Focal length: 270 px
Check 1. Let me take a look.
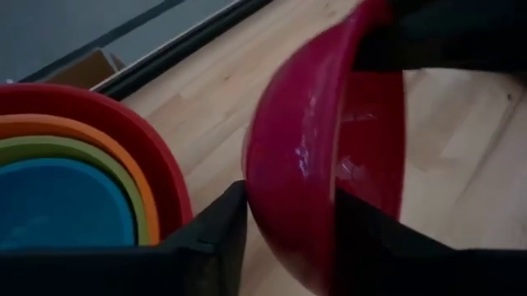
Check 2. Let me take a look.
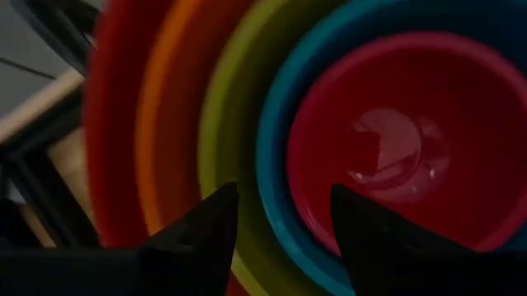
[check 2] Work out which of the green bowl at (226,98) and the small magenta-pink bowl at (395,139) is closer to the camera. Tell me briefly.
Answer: the green bowl
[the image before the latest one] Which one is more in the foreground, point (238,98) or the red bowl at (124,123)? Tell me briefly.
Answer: Should be the red bowl at (124,123).
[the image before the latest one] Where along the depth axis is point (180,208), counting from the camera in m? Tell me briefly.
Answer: 0.191 m, roughly.
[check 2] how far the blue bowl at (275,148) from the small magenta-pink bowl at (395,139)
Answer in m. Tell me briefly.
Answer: Close to 0.069 m.
